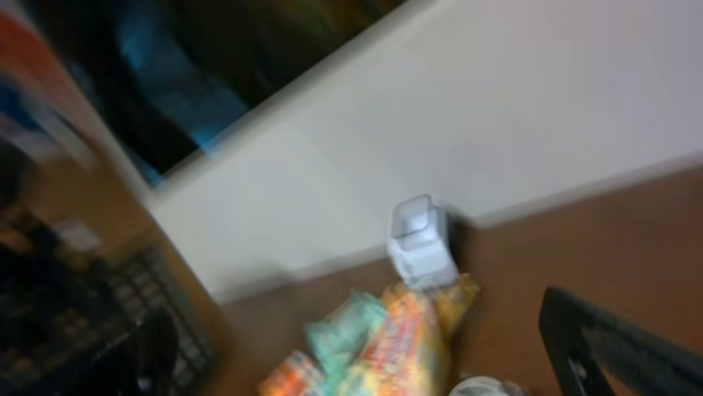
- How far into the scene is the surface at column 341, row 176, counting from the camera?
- 71.3 centimeters.
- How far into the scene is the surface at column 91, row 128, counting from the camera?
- 101.2 centimeters.
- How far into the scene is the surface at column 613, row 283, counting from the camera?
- 35.6 centimeters.
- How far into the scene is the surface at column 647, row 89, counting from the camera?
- 45.7 centimeters.
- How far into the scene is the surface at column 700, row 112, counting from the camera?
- 44.6 centimeters.
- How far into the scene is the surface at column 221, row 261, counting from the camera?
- 100.2 centimeters.
